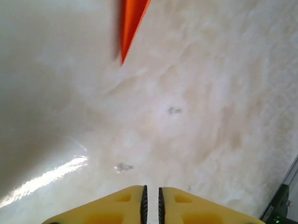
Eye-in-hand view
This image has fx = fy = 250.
### Estimate how far from the lens the surface at (x=242, y=59) is.
A: 15.0 cm
B: 5.8 cm
C: 9.3 cm
D: 24.1 cm
D

### From where the camera stands, is the surface at (x=202, y=17) or the surface at (x=282, y=37) closer?
A: the surface at (x=282, y=37)
B: the surface at (x=202, y=17)
B

### How far is the orange plane at pixel (x=138, y=1) from where the picture was taken?
A: 12.4 cm
B: 20.2 cm
A

### For this image, determine the depth of the surface at (x=37, y=91).
A: 14.9 cm
B: 10.0 cm
B

### Tell me how much more distant the surface at (x=198, y=80) is than the surface at (x=89, y=90).
A: 3.3 cm
B: 6.9 cm
C: 1.6 cm
D: 0.8 cm
B

### How far is the orange plane at pixel (x=138, y=1) located from the surface at (x=282, y=37)?
A: 28.3 cm
B: 13.8 cm
A

### Quick one: depth of the surface at (x=139, y=210)?
A: 2.3 cm
B: 7.2 cm
C: 3.3 cm
D: 4.9 cm
B

### Estimate, in the real 3D scene, the distance from the surface at (x=198, y=80) to the surface at (x=139, y=210).
A: 20.4 cm
B: 8.5 cm
C: 13.2 cm
D: 31.6 cm
C

